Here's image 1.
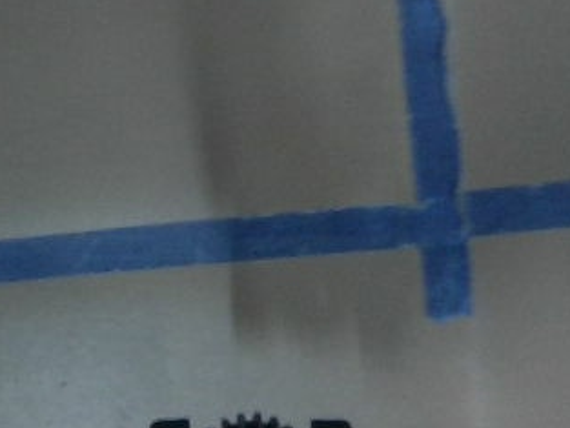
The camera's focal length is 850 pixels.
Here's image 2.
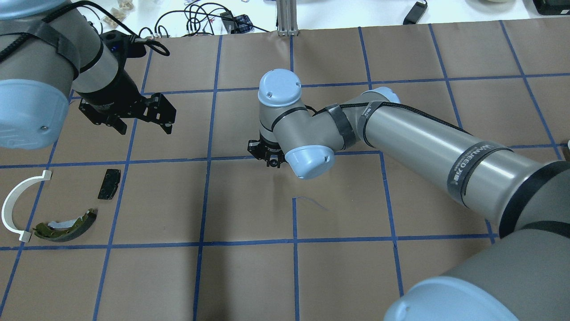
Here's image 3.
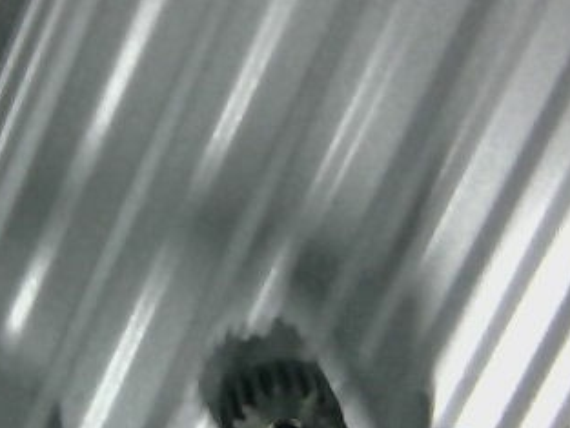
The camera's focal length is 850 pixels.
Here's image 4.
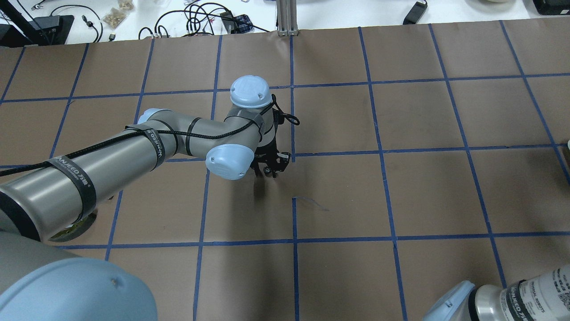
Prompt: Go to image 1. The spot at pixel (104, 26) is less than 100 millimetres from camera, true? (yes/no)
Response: no

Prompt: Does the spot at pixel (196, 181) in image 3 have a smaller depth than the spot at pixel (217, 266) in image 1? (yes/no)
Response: yes

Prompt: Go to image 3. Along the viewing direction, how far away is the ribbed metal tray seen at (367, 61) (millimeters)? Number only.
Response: 150

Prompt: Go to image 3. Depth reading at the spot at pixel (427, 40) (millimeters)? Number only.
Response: 151

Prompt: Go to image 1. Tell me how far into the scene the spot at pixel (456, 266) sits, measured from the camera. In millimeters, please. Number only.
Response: 187

